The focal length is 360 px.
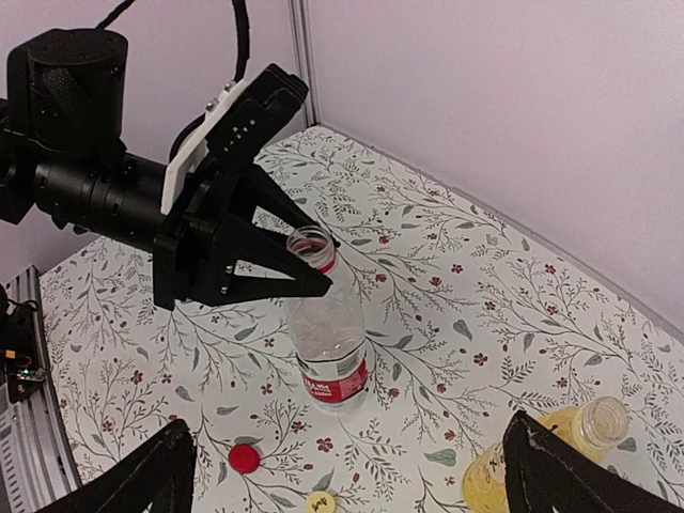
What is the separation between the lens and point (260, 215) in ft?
1.962

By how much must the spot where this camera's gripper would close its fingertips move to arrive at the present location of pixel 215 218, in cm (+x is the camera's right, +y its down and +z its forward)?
(-6.9, -7.1, 9.3)

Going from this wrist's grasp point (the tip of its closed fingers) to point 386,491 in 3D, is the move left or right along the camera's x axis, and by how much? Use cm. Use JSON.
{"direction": "right", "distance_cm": 4.1}

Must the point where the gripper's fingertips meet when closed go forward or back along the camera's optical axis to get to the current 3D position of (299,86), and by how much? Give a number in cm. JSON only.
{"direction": "forward", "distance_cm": 6.4}

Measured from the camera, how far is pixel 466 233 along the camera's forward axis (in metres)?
0.539

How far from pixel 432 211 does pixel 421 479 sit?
0.407 meters

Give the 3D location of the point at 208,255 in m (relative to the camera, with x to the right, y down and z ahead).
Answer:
(-0.073, 0.001, 0.189)

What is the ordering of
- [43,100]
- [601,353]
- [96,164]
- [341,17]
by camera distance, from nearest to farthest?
[43,100] < [96,164] < [601,353] < [341,17]

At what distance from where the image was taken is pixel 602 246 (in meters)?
0.452

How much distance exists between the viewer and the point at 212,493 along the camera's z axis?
302 millimetres

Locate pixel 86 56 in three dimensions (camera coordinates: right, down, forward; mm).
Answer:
(-127, -98, 130)

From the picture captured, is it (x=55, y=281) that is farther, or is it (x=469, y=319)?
(x=55, y=281)

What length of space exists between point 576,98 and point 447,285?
310 millimetres

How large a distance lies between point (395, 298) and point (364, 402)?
0.146 meters

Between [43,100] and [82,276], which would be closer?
[43,100]

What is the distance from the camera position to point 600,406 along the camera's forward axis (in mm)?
144

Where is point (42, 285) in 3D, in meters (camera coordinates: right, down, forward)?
(-0.566, 0.059, 0.522)

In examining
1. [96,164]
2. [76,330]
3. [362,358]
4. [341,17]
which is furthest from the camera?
[341,17]

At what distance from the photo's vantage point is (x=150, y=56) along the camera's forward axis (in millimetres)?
541

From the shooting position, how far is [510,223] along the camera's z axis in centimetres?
56.0

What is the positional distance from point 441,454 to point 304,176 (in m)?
0.525

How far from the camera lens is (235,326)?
1.476ft

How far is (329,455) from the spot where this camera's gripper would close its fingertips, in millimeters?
283

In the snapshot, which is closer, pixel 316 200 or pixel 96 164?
pixel 96 164

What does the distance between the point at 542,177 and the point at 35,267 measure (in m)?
0.956

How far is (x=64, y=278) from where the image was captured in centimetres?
53.1

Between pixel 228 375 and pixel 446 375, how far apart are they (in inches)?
9.95
